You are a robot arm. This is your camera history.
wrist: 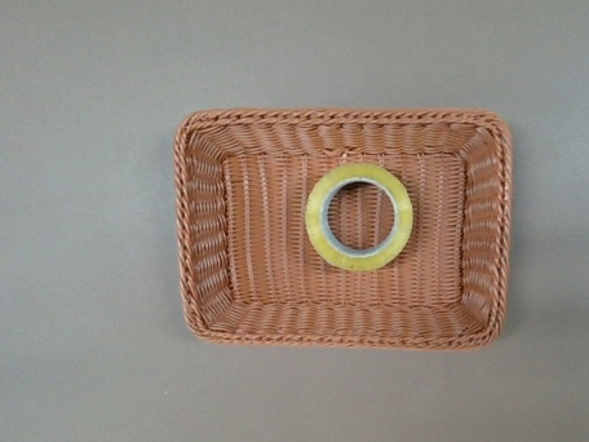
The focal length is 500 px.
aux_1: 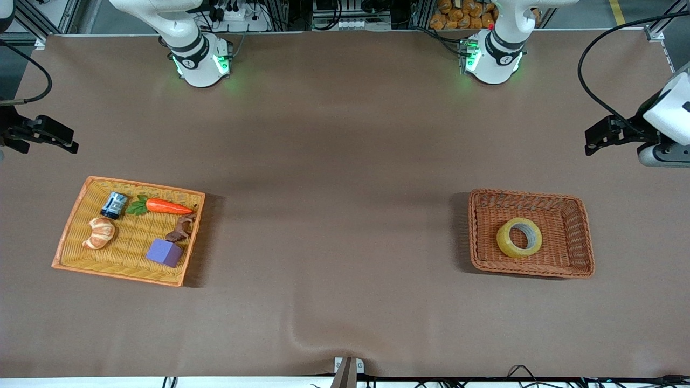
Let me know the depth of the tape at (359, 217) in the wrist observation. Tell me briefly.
Roughly 56.3 centimeters.
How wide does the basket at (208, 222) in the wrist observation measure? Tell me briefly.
Maybe 23.9 centimeters.
